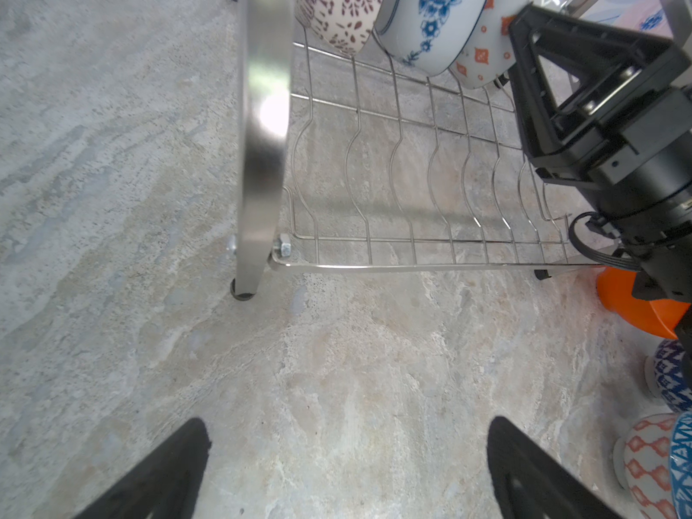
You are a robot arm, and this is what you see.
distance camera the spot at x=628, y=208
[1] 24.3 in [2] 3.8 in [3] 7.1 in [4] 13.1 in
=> [3]
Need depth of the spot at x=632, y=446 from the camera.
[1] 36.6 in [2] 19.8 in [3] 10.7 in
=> [3]
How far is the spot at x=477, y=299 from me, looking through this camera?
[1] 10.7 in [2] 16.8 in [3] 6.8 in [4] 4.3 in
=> [1]
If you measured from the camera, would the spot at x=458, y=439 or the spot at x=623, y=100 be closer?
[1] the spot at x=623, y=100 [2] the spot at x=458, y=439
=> [1]
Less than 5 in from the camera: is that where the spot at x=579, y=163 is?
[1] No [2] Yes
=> [1]
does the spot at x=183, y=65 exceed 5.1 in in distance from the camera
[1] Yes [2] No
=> [1]
